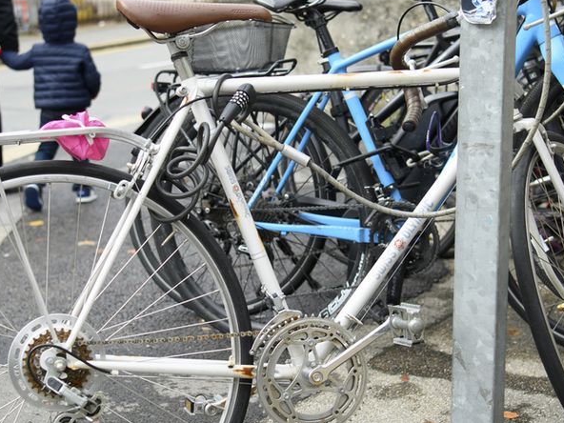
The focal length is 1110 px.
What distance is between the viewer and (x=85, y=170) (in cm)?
299

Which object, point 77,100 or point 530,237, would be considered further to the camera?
point 77,100

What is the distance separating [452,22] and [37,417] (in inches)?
74.9

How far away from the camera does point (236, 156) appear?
13.7 feet

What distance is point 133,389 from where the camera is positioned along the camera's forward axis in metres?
4.06

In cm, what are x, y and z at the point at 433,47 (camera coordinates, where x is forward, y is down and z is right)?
(492, -73, 67)

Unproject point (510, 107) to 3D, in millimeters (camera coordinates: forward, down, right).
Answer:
(2510, -238, 521)

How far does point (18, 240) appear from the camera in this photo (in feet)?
9.55

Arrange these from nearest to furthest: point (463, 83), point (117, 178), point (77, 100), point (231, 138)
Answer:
1. point (463, 83)
2. point (117, 178)
3. point (231, 138)
4. point (77, 100)

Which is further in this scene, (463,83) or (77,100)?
(77,100)

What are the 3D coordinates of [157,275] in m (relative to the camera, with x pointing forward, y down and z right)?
(3.88, 0.22, -0.43)

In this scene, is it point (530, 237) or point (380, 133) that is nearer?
point (530, 237)

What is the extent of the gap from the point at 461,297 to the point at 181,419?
147cm

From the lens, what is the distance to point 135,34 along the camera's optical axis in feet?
87.2

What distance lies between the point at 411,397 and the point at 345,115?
3.85 ft

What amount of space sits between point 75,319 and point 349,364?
0.77 metres

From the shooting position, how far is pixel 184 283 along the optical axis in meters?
4.22

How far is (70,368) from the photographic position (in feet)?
9.62

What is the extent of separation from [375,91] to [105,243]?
1635 millimetres

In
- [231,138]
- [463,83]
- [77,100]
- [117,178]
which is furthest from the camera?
[77,100]

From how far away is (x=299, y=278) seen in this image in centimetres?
453

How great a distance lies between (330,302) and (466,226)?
170 centimetres

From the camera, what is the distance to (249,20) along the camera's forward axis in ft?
10.7
